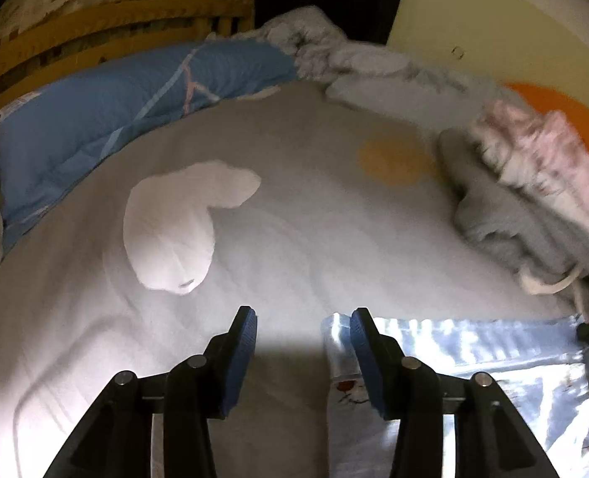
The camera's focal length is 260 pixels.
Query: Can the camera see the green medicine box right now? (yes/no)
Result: No
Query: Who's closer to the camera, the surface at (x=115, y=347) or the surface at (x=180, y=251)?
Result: The surface at (x=115, y=347)
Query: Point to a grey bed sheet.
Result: (x=302, y=240)
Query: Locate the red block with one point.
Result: Red block not found
